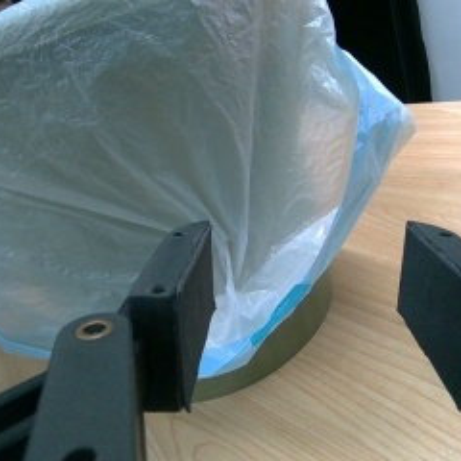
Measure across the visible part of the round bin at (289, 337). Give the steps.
Physical span ≈ 9.6 cm
Edge pixels: (211, 398), (331, 296)
Span in pixels = √((331 − 211)² + (398 − 296)²) = 157 px
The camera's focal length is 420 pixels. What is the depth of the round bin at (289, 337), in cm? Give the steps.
Depth = focal length × physical span ÷ span in pixels = 420 × 9.6 ÷ 157 = 25.7 cm
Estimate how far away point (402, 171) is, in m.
0.408
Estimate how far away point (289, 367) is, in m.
0.239
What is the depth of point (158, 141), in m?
0.168
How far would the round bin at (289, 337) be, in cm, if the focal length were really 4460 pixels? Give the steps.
Depth = focal length × physical span ÷ span in pixels = 4460 × 9.6 ÷ 157 = 272.7 cm
